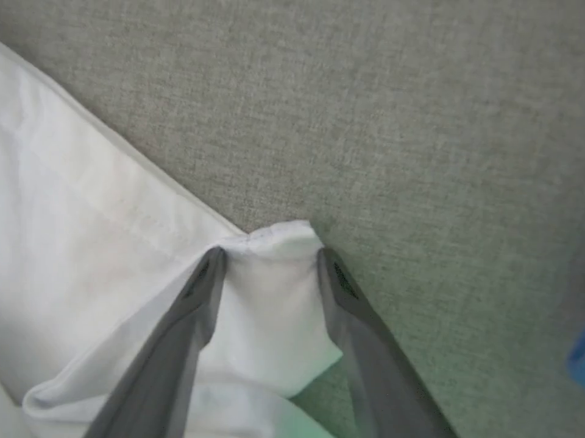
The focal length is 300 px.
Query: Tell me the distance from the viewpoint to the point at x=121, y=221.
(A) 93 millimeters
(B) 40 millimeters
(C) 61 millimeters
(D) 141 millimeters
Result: (A) 93 millimeters
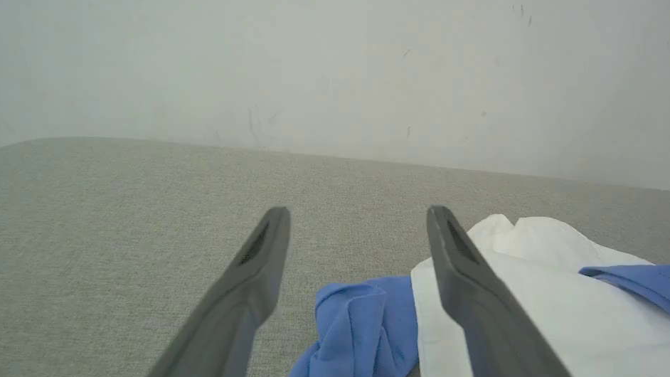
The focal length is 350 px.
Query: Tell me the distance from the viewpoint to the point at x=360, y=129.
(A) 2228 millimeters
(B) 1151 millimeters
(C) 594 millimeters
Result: (C) 594 millimeters
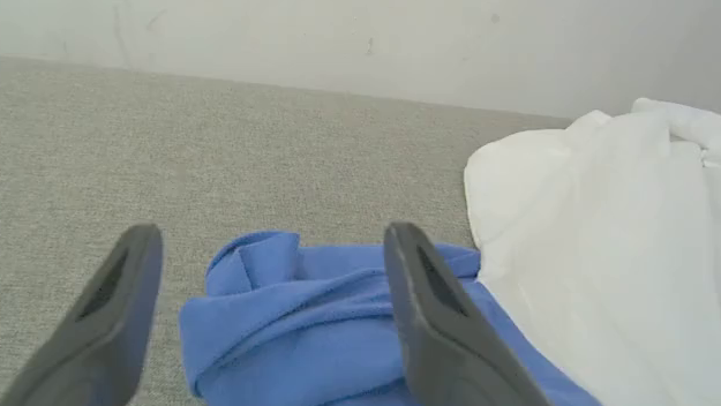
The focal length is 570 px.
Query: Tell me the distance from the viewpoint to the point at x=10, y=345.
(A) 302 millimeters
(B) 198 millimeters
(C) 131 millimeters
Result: (B) 198 millimeters
